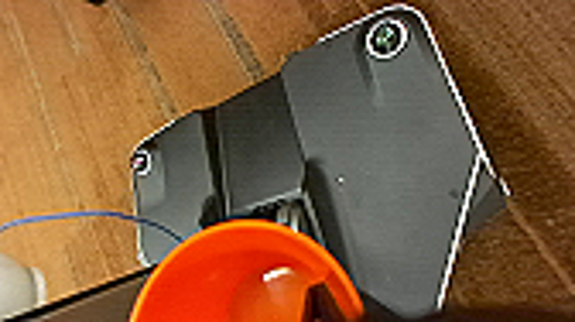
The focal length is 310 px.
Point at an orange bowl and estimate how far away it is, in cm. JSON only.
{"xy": [237, 275], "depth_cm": 17.1}
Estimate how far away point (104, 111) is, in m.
1.147
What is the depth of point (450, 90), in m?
0.415
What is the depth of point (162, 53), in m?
1.014
